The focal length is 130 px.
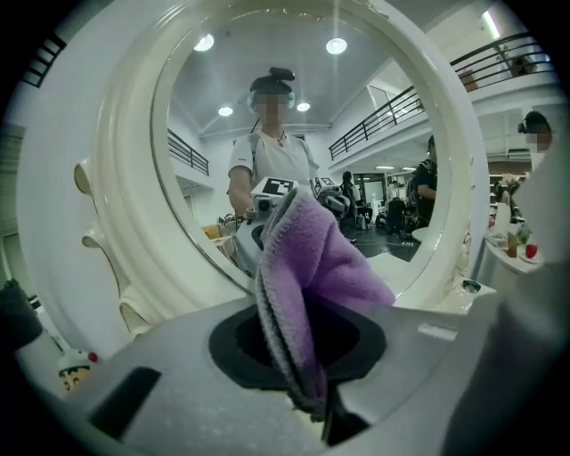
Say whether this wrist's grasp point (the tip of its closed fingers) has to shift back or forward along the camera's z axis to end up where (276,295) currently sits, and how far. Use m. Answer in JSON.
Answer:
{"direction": "back", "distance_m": 0.034}

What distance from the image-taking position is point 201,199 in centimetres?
514.9

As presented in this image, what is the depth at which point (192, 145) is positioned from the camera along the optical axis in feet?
12.709

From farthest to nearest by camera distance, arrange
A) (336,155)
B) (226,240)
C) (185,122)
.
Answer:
(336,155) → (185,122) → (226,240)

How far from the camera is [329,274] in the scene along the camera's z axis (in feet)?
0.334

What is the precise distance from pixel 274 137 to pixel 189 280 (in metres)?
0.728

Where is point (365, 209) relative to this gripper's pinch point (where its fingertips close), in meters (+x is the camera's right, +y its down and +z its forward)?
(2.583, -0.614, 4.047)

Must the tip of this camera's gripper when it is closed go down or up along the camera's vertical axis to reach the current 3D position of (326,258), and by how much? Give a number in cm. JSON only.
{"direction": "up", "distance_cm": 2.9}

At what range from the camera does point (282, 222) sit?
0.293 ft

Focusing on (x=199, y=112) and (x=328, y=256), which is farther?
(x=199, y=112)

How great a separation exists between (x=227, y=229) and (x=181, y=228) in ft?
18.912

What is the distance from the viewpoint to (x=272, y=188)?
237 millimetres

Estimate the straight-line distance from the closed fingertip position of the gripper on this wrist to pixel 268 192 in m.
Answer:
0.166

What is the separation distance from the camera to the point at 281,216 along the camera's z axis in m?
0.094

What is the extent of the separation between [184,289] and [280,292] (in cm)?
6.5

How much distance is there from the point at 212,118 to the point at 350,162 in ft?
18.199

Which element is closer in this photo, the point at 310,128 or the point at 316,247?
the point at 316,247

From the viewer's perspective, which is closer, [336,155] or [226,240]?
[226,240]

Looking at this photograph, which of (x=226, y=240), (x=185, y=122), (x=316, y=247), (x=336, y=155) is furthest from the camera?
(x=336, y=155)

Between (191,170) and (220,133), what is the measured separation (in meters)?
2.550

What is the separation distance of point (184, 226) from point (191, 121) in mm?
6197

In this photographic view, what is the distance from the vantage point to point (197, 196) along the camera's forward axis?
5.088 meters

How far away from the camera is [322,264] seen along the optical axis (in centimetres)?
9.9

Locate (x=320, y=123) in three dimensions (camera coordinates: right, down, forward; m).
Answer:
(1.471, -4.805, 5.288)

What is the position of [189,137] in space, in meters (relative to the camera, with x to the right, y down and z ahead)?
(-3.500, -3.139, 3.598)

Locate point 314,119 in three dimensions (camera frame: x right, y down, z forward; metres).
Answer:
(1.171, -4.764, 5.030)

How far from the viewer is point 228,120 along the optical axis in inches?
163.54
